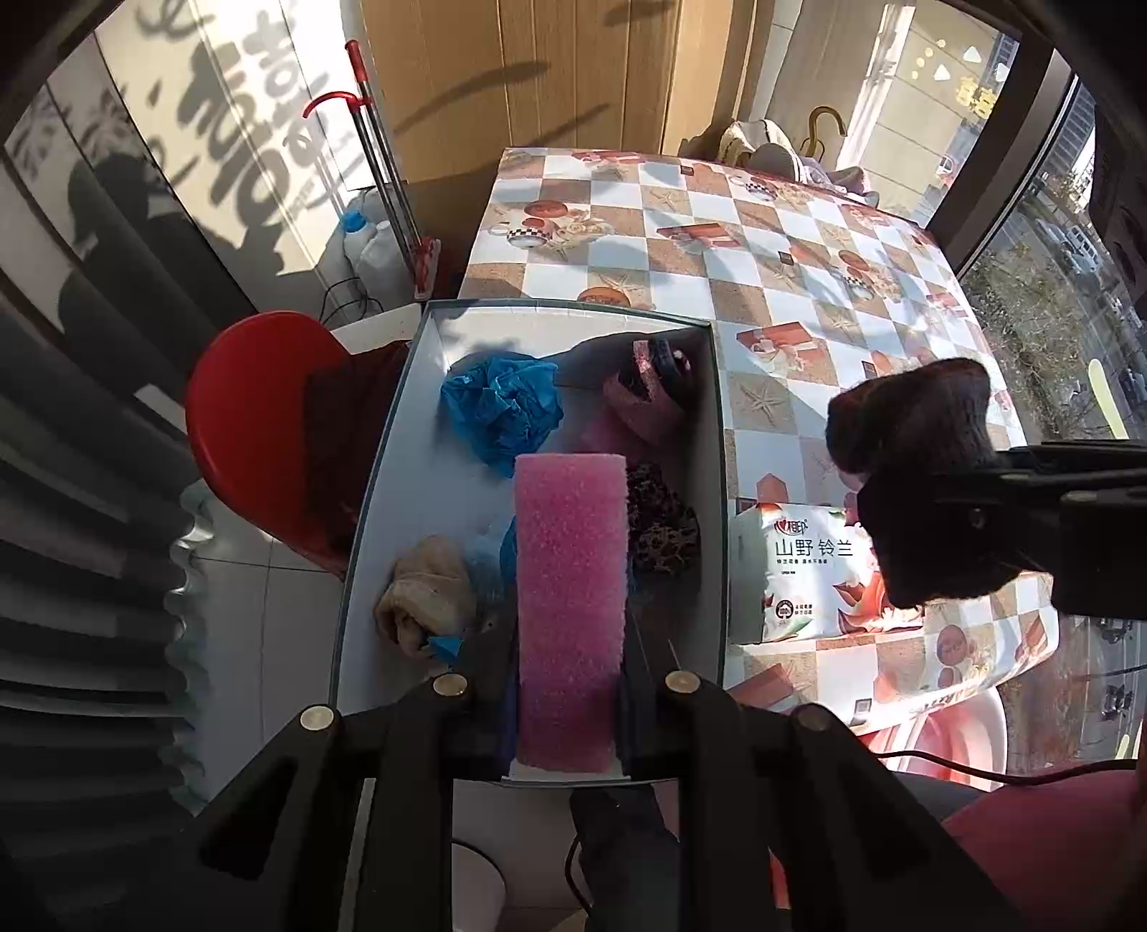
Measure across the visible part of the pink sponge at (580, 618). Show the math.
True span ≈ 2.1 cm
Endpoints: (517, 617), (625, 619)
Apparent span = √((625 - 517)² + (619 - 617)²) = 108 px
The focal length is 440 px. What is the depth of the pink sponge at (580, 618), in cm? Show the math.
Depth = focal length · true span / apparent span = 440 · 2.1 / 108 = 8.6 cm
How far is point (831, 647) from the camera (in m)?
0.29
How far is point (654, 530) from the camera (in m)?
0.28
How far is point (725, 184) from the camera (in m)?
0.49
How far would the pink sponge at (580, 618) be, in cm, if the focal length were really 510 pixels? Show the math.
Depth = focal length · true span / apparent span = 510 · 2.1 / 108 = 9.9 cm
